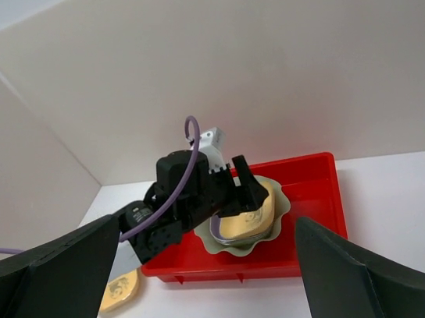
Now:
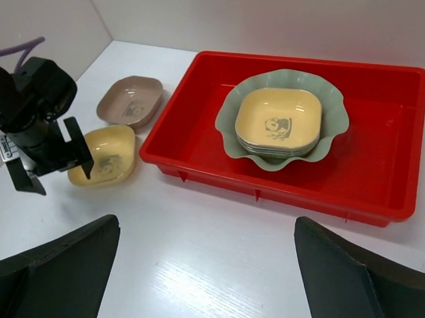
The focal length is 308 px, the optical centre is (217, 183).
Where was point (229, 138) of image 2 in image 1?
[207, 239]
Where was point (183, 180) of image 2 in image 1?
[181, 283]
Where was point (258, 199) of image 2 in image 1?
[242, 280]
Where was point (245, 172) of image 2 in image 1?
[226, 262]
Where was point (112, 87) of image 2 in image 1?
hidden
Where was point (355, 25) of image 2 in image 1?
[272, 136]
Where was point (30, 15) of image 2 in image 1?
[38, 189]
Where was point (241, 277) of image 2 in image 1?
out of view
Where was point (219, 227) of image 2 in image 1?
[218, 314]
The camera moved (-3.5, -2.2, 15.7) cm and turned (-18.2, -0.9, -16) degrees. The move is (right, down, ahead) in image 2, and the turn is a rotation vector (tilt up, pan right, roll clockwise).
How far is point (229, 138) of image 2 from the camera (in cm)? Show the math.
Same point in image 1: (207, 239)
Lens distortion: small
With the camera's turn undone = (207, 239) rotated by (18.2, 0.9, 16) degrees = (211, 137)
Disparity in x = 211 - 229 = -18 px
Pixels from centre = 211 - 217 = -6 px
Depth = (focal length * move right - pixels from centre * move ahead) / disparity = (308 * (-3.5) - (-6) * 15.7) / (-18) = (-1078 - (-94.2)) / (-18) = -983.8 / (-18) = 54.7 cm
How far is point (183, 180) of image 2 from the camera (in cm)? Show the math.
Same point in image 1: (181, 283)
Lens distortion: small
With the camera's turn undone = (181, 283) rotated by (18.2, 0.9, 16) degrees = (176, 171)
Disparity in y = 171 - 180 = -9 px, too small to triangulate
Depth ≈ 57.6 cm
